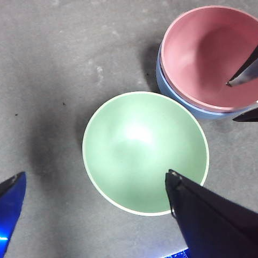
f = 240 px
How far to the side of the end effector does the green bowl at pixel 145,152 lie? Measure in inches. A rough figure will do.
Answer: right 3 inches
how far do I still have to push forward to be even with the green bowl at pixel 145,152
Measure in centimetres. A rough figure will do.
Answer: 21 centimetres
